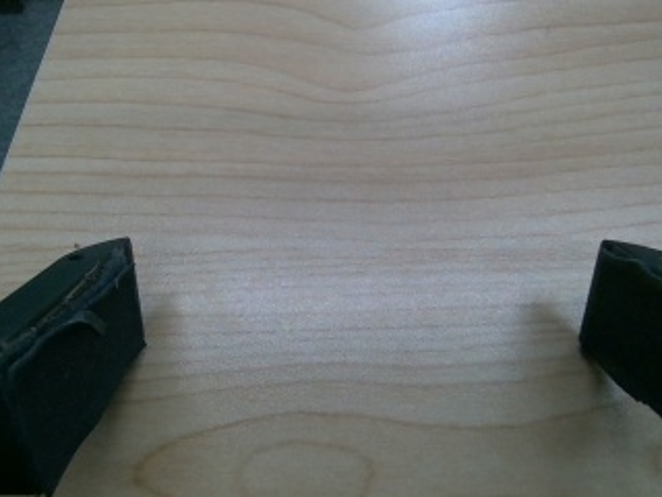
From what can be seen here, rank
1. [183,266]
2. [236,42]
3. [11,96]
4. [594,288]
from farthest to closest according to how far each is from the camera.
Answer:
[11,96] → [236,42] → [183,266] → [594,288]

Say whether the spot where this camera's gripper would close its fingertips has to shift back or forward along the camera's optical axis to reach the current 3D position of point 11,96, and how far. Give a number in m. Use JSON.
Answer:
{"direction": "forward", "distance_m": 0.687}

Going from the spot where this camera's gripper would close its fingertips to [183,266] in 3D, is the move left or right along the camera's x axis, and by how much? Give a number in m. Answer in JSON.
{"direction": "left", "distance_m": 0.040}

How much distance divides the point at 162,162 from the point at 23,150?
0.038 metres

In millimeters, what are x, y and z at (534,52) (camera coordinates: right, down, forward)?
(59, -57, 132)

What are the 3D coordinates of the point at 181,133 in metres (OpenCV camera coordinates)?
(-0.040, -0.030, 0.118)

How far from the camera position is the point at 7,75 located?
820 millimetres

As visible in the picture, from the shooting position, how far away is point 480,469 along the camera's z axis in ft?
0.283

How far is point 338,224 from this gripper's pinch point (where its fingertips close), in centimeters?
1.0

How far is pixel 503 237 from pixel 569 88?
2.08 inches

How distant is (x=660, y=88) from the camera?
127mm

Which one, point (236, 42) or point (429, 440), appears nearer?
point (429, 440)

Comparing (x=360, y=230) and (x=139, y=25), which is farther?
(x=139, y=25)

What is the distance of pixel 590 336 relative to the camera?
0.290 feet

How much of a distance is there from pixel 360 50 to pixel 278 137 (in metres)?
0.039

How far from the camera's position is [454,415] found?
0.090m

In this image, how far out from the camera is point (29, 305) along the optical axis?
61 mm

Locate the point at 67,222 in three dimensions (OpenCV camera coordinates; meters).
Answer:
(-0.064, -0.006, 0.106)

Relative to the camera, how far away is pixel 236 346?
0.095 m

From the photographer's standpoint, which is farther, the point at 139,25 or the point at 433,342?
the point at 139,25

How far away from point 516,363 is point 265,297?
0.180ft

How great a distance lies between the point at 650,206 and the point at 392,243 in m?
0.064

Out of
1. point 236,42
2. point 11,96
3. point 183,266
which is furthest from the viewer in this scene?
point 11,96

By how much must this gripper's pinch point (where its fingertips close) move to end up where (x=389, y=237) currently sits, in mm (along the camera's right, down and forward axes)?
(8, -5, -6)

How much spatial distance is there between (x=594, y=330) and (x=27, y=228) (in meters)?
0.126

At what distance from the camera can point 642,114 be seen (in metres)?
0.122

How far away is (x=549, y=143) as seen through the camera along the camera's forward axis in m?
0.118
